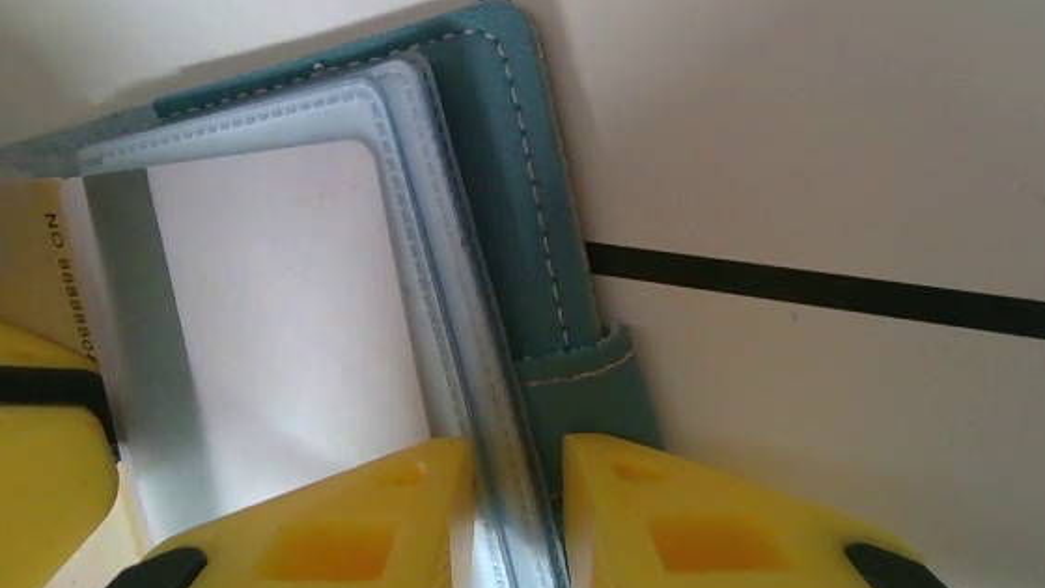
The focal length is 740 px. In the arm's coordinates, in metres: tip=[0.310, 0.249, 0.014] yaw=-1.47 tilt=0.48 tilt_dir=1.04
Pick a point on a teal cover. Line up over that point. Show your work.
Teal cover: pixel (506, 118)
Going straight down, the gripper lands at: (521, 472)
Gap right in the picture ≈ -0.001 m
Gap up in the picture ≈ 0.044 m
Picture right, in the arm's axes = (cos(yaw), sin(yaw)) = (cos(-1.47), sin(-1.47)) = (0.101, -0.995)
Picture up, in the arm's axes = (-sin(yaw), cos(yaw)) = (0.995, 0.101)
Move = gap right × picture right + gap up × picture up = -0.001 × (0.101, -0.995) + 0.044 × (0.995, 0.101) = (0.044, 0.005) m
Target = tip + move = (0.310, 0.249) + (0.044, 0.005) = (0.354, 0.254) m
Distance to move = √(0.044² + 0.005²) = 0.044 m
Lined up before moving (within 0.02 m)? 0.044 ≥ 0.02, so no
